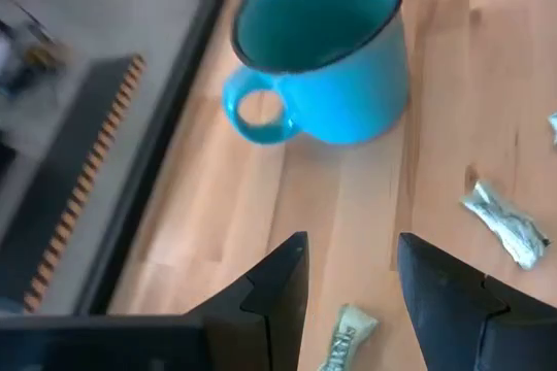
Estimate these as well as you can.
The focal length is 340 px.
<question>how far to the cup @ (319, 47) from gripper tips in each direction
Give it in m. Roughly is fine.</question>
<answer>left 0.01, up 0.07, forward 0.19</answer>
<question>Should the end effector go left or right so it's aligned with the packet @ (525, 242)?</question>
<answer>right</answer>
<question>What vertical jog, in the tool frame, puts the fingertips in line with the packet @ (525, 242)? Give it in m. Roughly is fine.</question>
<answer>down 0.04</answer>
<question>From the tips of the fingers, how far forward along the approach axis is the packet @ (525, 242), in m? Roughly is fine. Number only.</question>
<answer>0.07</answer>
